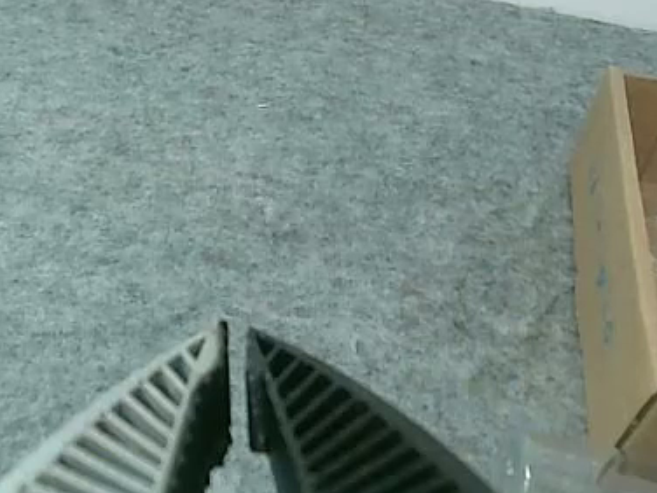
Input: Which one is farther, camera-wise: the box seen at 619,296 or the surface at 82,245?
Output: the surface at 82,245
Input: Estimate the real-world distance between the surface at 82,245 and the box seen at 619,296. I need it in cm. No need to be exact.
Output: about 21 centimeters
Input: From the camera, how far is the surface at 165,186? I need it in cm. No need to be exact.
Output: about 35 centimeters
Input: How much more distant than the surface at 334,189 is the surface at 638,42? I need it in cm. No need to be exact.
Output: about 11 centimeters
Input: How far from the surface at 563,303 is the surface at 334,189? I need it in cm. No need to be exact.
Output: about 11 centimeters
Input: What's the straight distance from the surface at 650,44 over to the surface at 165,186? I need it in cm. No need to be exact.
Output: about 31 centimeters
Input: What depth would a depth sensor at the camera report for the surface at 568,58? I need it in cm. No need to be exact.
Output: about 45 centimeters
